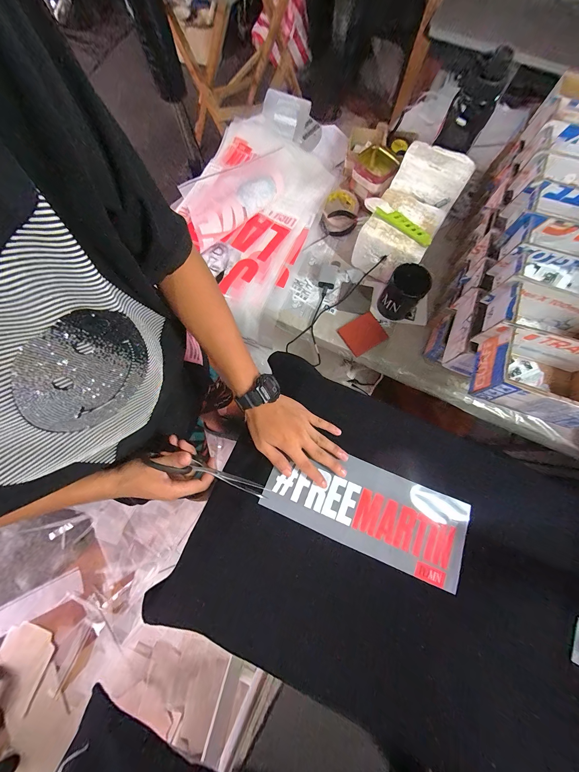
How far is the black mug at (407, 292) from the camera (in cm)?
58.6
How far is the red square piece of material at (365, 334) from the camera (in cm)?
61.5
